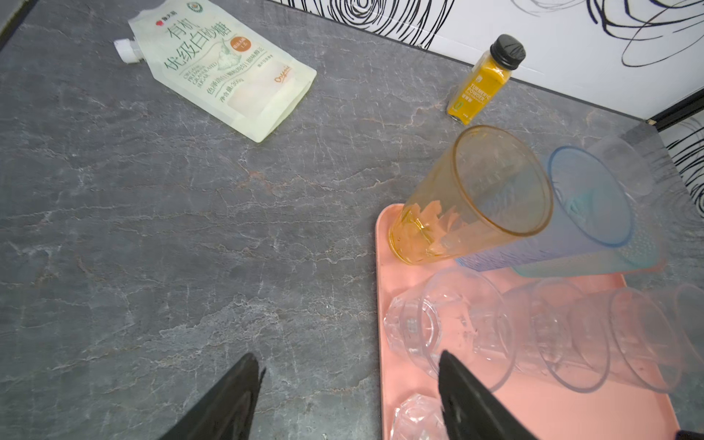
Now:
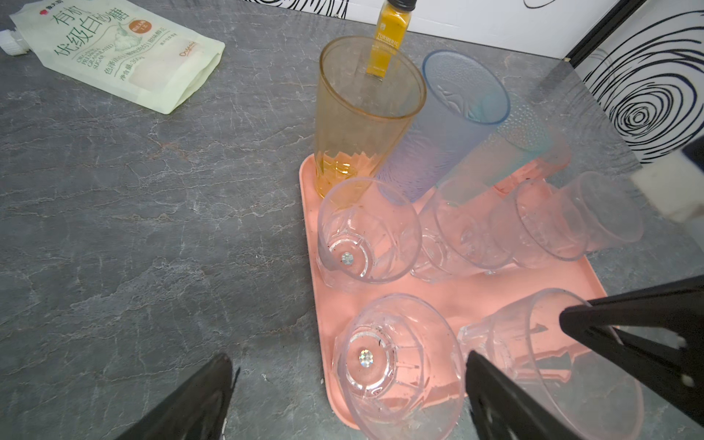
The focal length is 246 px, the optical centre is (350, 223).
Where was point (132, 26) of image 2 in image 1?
[233, 43]
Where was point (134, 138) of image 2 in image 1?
[226, 163]
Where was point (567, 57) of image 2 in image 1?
[652, 119]
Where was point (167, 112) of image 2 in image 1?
[259, 141]
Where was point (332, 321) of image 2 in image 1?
[394, 390]
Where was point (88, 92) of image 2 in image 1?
[189, 108]
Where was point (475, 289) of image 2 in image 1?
[534, 377]
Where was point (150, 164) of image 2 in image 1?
[238, 192]
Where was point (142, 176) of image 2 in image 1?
[230, 205]
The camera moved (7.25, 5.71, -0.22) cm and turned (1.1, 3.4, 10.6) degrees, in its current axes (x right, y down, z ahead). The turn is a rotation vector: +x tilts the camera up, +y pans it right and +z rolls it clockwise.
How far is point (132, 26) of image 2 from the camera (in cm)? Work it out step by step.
In image 1: (233, 43)
Lens distortion: small, but non-square pixels can throw off triangulation
Depth ~ 31.4 cm
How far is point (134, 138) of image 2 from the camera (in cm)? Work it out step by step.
In image 1: (226, 163)
Lens distortion: small
With the camera's turn undone = (226, 163) rotated by (-1.1, -3.4, -10.6) degrees = (199, 192)
Parallax in x = 199 - 134 = 65 px
Pixels from centre = 199 - 350 = -151 px
Depth = (focal length * move right - pixels from centre * move ahead) / parallax = (246 * 7.25 - (-151) * (-0.22)) / 65 = (1783.5 - 33.22) / 65 = 1750.28 / 65 = 26.9 cm
